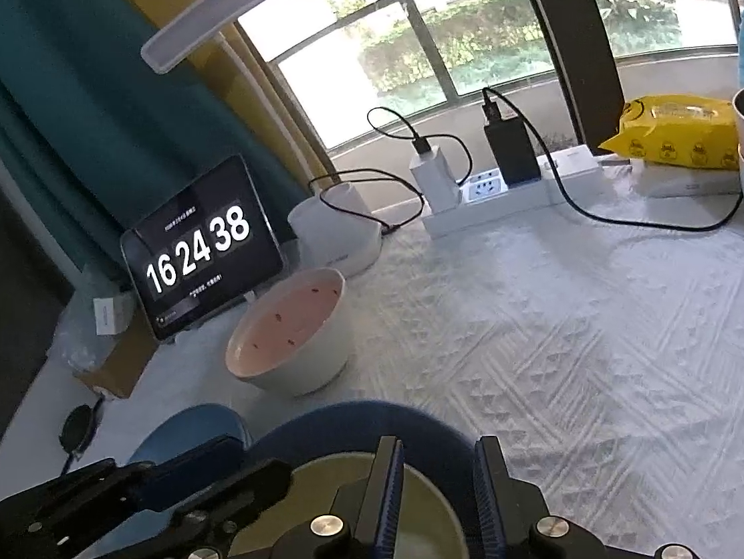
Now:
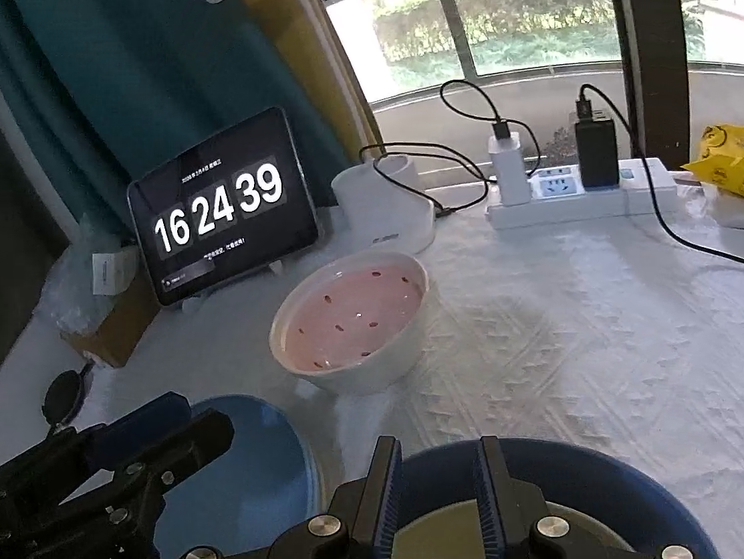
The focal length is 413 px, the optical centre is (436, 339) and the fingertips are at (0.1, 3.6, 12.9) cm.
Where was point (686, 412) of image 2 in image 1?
[588, 382]
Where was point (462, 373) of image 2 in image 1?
[386, 369]
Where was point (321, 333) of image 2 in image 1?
[275, 348]
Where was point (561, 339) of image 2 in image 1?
[474, 328]
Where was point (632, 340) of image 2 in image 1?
[540, 320]
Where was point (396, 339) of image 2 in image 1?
[312, 341]
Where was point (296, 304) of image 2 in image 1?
[250, 324]
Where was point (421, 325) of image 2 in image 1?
[345, 329]
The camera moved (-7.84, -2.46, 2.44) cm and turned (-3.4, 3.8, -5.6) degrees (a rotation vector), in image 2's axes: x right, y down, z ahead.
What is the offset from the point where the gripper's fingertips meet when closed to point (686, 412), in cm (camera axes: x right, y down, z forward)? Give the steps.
Same point in image 1: (588, 382)
Lens distortion: too large to triangulate
Estimated depth ≈ 21.2 cm
Right of the camera ≈ 15.0 cm
Down from the camera ≈ 4.4 cm
From the fingertips = (right, down, depth) − fingertips = (15.0, 4.4, 21.2) − (0.1, 3.6, 12.9) = (14.9, 0.8, 8.3) cm
Would the fingertips close on that exact spot? no
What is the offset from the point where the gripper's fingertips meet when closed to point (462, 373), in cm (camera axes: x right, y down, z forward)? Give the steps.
Same point in image 1: (386, 369)
Lens distortion: small
Corrected for the turn = (386, 369) rotated by (3.4, -3.8, 5.6) degrees = (357, 338)
Shift in x = 357 − 462 = -105 px
Pixels from centre = 357 − 436 = -79 px
Depth = (focal length × move right − pixels from centre × move ahead) / shift = (413 × (-7.84) − (-79) × 2.44) / (-105) = (-3237.92 − (-192.76)) / (-105) = -3045.16 / (-105) = 29.0 cm
Right of the camera = (x − centre x) × depth / focal length = (462 − 436) × 29.0 / 413 = 1.8 cm
Down from the camera = (y − centre y) × depth / focal length = (373 − 339) × 29.0 / 413 = 2.4 cm
From the fingertips = (right, down, depth) − fingertips = (1.8, 2.4, 29.0) − (0.1, 3.6, 12.9) = (1.7, -1.2, 16.1) cm
Would the fingertips close on that exact spot? no
